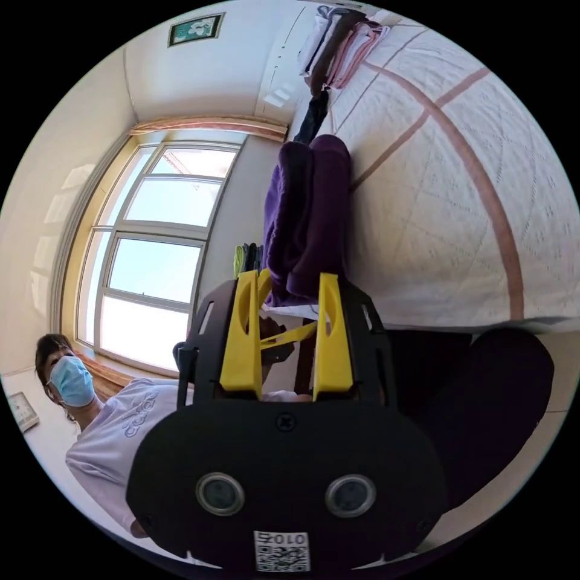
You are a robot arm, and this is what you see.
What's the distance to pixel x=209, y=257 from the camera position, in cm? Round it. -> 116 cm
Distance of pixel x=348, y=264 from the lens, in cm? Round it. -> 18 cm
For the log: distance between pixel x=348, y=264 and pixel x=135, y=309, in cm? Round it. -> 173 cm
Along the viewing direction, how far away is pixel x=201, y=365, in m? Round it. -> 0.06 m
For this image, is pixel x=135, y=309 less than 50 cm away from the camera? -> No
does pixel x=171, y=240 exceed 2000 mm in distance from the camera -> No
